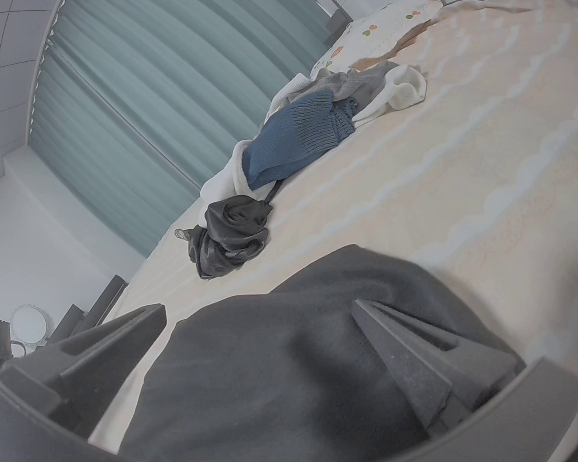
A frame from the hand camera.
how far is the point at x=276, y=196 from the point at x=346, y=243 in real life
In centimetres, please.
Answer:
Approx. 19.9 cm.
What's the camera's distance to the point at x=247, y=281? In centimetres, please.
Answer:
Approx. 23.3 cm.
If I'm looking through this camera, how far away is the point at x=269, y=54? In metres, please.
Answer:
Approx. 1.060 m.
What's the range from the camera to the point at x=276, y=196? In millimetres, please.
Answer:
Approx. 345 mm.
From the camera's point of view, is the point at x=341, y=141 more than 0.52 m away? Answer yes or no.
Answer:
No.
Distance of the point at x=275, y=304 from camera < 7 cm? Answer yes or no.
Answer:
No.
